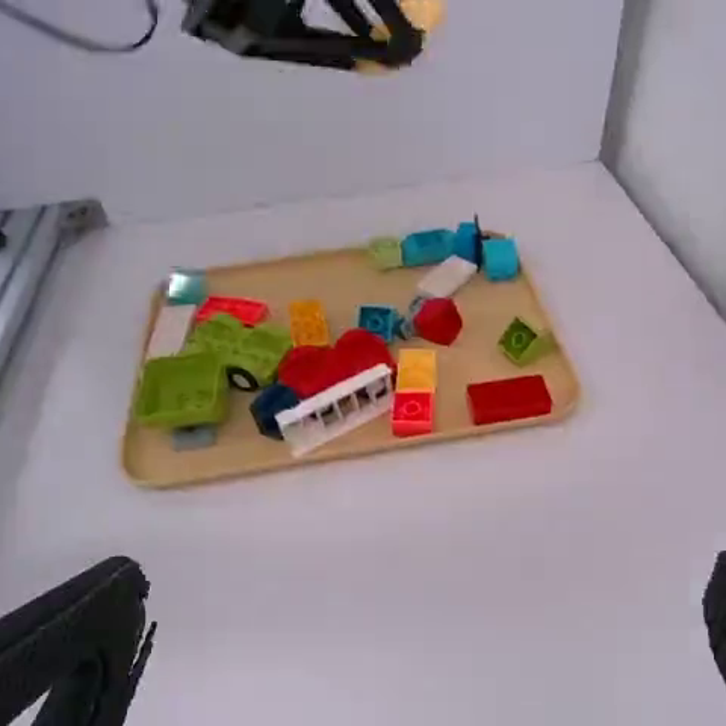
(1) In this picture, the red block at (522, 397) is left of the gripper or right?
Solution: right
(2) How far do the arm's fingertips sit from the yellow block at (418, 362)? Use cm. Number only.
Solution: 41.6
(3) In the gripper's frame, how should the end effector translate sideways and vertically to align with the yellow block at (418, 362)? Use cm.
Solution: 0.9 left and 14.3 down
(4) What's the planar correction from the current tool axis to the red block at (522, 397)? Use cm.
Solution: 7.6 right and 15.6 down
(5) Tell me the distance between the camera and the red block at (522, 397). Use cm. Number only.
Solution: 48.0
